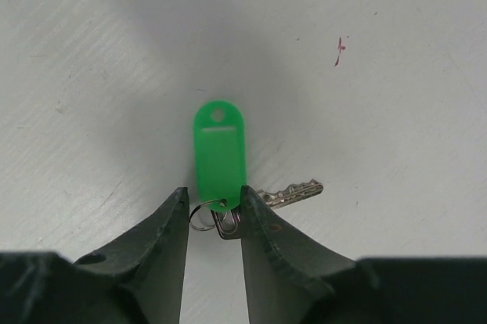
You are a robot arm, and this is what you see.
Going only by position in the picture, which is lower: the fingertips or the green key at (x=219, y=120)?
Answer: the fingertips
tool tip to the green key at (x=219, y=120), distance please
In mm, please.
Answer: 32
